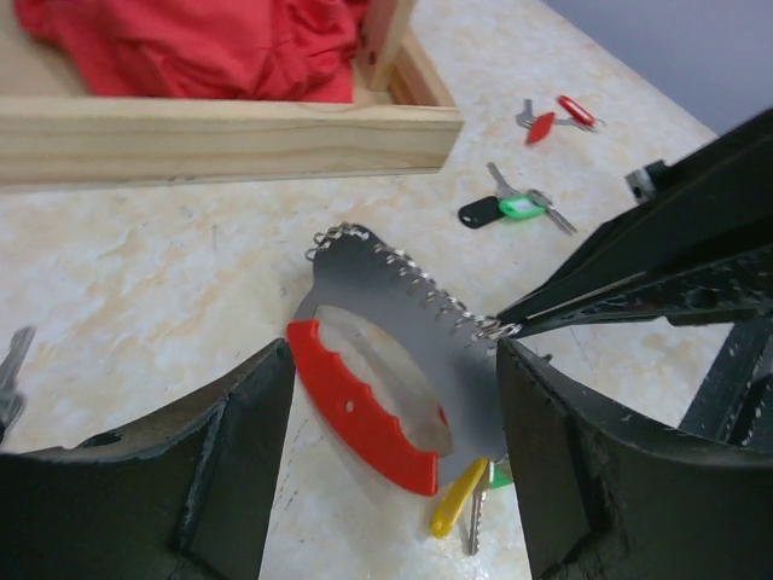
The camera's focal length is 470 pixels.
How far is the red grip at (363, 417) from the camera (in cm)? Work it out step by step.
Real size ≈ 11.3 cm
Edge pixels: (287, 333), (433, 495)
Size in the image = √((433 − 287)² + (495 − 333)²) = 218 px
Distance from the camera = focal length × real size ÷ size in the image = 470 × 11.3 ÷ 218 = 24.4 cm
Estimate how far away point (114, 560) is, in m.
0.061
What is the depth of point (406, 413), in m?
0.262
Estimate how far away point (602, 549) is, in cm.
7.3
